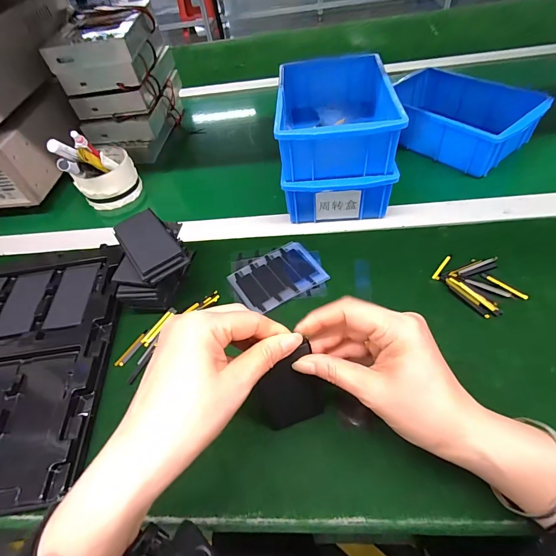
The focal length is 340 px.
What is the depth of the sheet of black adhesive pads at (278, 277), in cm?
38.6
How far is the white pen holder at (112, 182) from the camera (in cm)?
50.6
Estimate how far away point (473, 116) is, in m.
0.467
